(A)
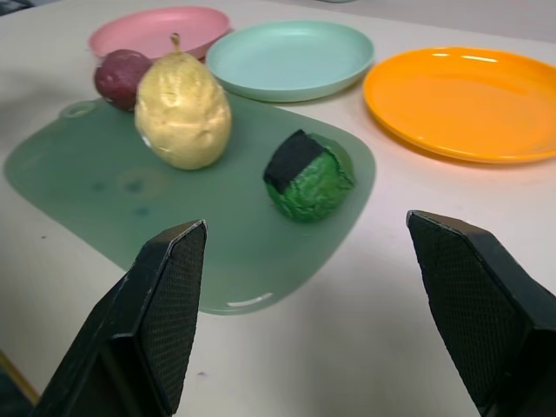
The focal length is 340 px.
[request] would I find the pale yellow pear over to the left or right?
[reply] Left.
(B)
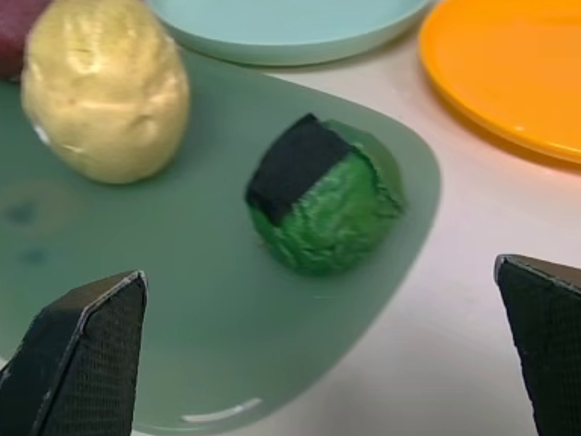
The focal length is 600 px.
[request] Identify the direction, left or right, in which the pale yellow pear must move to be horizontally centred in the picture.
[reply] Right.
